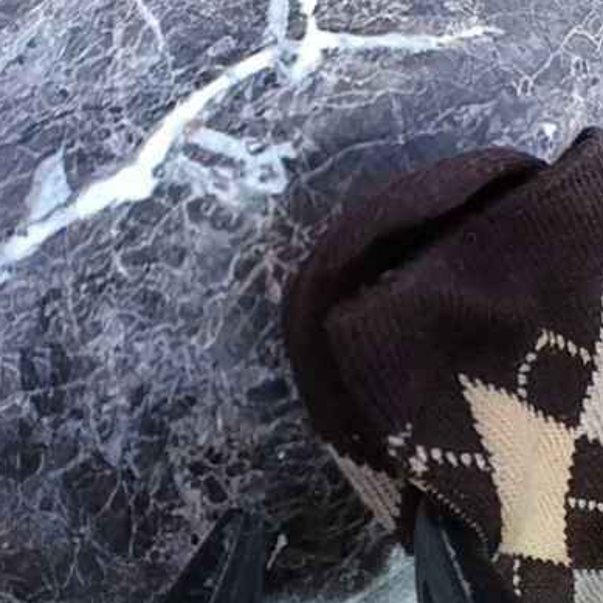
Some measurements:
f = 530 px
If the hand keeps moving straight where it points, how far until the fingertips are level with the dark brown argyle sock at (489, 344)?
Around 1.5cm
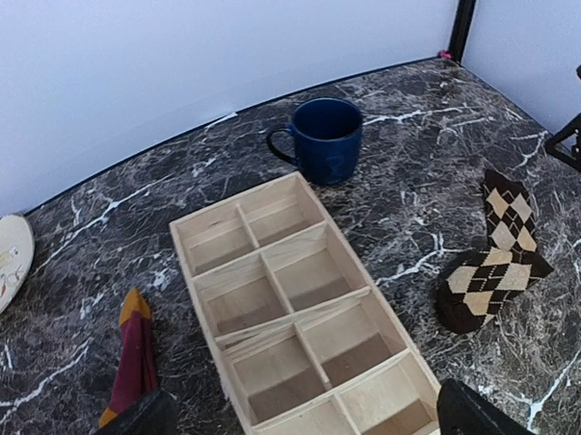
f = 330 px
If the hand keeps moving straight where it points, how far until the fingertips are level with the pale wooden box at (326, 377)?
Around 13.5cm
